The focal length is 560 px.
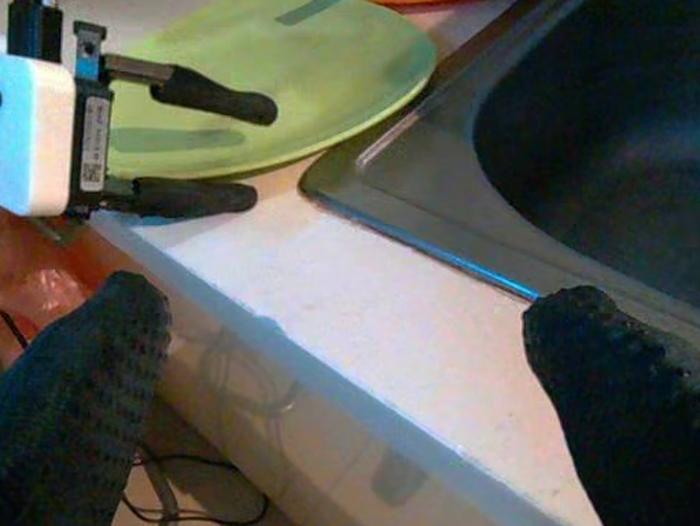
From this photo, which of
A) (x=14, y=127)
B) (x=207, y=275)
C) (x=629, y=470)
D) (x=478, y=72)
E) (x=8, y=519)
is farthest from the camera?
(x=478, y=72)

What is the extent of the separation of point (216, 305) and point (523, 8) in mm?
290

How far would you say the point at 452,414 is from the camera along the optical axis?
0.196 meters

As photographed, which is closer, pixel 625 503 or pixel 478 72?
pixel 625 503

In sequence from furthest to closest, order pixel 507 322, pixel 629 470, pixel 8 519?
pixel 507 322 > pixel 629 470 > pixel 8 519

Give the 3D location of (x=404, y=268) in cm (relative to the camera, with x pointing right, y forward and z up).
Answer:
(2.3, 24.4, -0.2)

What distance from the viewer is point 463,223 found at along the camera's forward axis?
25.5cm

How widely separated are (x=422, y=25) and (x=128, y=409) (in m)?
0.368

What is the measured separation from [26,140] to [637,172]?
478mm

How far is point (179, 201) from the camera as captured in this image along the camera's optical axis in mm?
253

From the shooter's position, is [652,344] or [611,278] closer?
[652,344]

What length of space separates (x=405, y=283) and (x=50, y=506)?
187 millimetres

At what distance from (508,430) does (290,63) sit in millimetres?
279

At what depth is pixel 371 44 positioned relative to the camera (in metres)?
0.361

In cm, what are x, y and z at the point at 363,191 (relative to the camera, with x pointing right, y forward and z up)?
(0.6, 27.7, 3.6)

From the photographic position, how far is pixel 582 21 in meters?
0.388

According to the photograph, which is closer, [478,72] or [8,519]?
[8,519]

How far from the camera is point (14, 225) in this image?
46.4 centimetres

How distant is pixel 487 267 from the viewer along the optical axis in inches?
9.26

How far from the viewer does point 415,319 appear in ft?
0.739

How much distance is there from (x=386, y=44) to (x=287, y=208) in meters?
0.146

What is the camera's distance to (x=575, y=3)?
382 millimetres

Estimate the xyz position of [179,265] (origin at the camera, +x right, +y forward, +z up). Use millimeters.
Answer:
(-86, 273, -1)
